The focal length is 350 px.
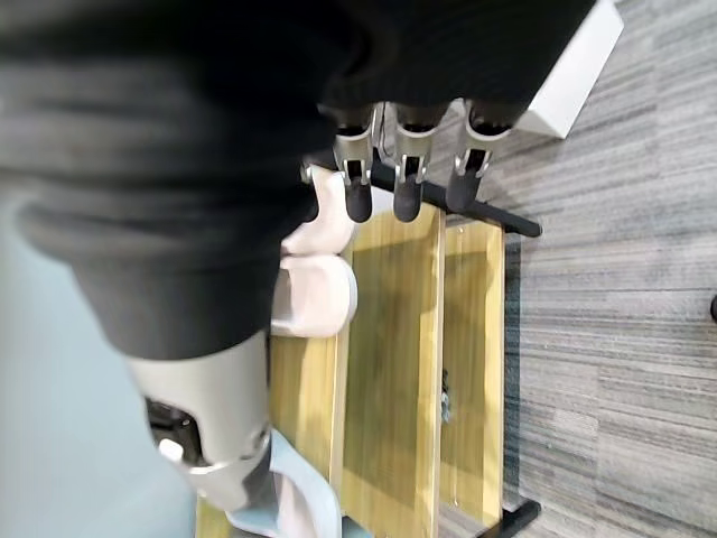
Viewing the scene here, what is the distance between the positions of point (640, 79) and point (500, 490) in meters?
0.73

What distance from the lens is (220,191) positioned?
0.05 metres

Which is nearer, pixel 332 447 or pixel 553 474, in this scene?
pixel 332 447

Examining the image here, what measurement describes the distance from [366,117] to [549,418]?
720 millimetres

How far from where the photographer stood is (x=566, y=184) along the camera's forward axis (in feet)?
2.14

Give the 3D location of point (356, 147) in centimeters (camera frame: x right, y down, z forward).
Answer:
(0.5, -5.0, 12.9)

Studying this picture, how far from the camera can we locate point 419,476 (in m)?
0.51

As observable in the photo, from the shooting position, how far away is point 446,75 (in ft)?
0.21

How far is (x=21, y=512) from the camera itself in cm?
39.7

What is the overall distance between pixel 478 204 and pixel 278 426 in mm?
455

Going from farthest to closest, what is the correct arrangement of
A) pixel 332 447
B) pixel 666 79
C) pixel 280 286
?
pixel 666 79, pixel 280 286, pixel 332 447

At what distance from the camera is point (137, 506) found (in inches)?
18.63

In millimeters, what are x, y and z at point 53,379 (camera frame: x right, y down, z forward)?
(-350, 116, 422)

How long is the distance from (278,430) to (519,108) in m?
0.50

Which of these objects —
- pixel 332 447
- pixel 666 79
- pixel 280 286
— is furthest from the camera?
pixel 666 79

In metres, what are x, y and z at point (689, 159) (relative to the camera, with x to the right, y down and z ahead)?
(0.522, -0.186, 0.519)

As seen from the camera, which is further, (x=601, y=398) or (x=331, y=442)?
(x=601, y=398)

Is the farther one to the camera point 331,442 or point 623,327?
point 623,327

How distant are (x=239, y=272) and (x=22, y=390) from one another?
50.9 centimetres

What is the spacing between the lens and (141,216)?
0.04 meters

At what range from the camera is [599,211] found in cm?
60.8

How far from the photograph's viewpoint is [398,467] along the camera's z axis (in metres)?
0.54

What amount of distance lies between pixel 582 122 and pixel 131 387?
85.9cm
